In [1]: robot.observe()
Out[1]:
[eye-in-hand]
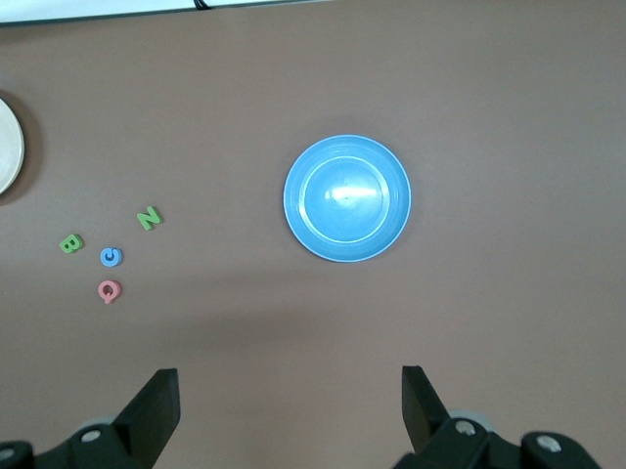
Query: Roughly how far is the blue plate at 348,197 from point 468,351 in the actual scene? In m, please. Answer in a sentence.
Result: It comes to 0.318 m.
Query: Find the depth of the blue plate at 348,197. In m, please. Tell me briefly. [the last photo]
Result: Estimated at 0.605 m.
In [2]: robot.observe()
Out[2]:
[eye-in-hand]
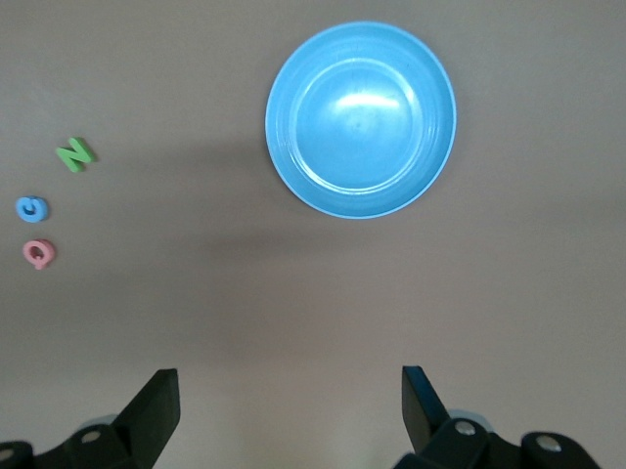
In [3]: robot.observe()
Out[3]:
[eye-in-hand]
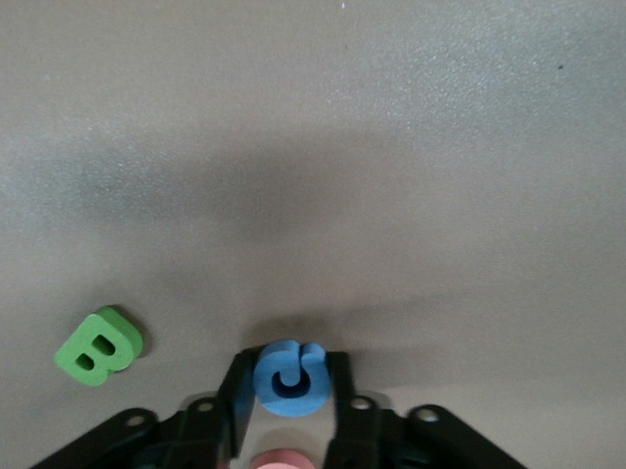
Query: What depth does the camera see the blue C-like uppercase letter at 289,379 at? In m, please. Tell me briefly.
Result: About 0.147 m from the camera.
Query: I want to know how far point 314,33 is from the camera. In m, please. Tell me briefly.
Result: Estimated at 0.125 m.
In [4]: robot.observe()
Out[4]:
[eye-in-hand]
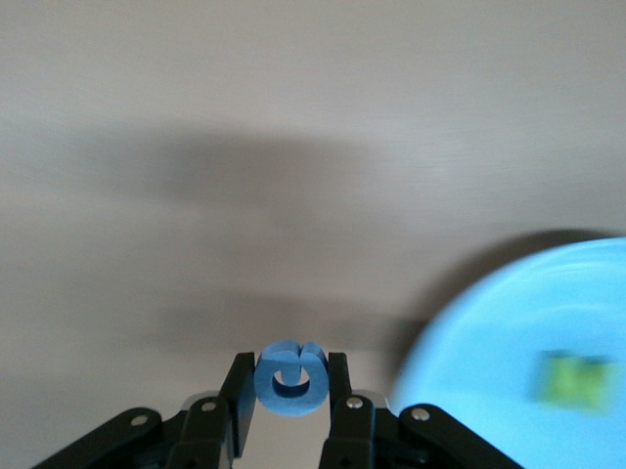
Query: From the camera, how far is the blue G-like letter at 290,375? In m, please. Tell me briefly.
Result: Somewhere near 0.147 m.
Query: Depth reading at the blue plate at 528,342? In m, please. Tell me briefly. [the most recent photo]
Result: About 0.193 m from the camera.
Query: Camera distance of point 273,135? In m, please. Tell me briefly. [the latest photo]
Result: About 0.187 m.
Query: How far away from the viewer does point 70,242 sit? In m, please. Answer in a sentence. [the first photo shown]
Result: It's roughly 0.627 m from the lens.
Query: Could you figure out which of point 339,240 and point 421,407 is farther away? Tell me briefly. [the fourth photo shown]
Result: point 339,240
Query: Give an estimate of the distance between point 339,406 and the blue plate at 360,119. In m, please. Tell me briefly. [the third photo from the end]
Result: 0.389 m or so.
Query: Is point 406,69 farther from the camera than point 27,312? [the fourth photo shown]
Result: No.
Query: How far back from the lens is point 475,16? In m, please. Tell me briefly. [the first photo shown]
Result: Close to 0.592 m.
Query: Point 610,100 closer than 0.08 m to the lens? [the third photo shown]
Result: No.
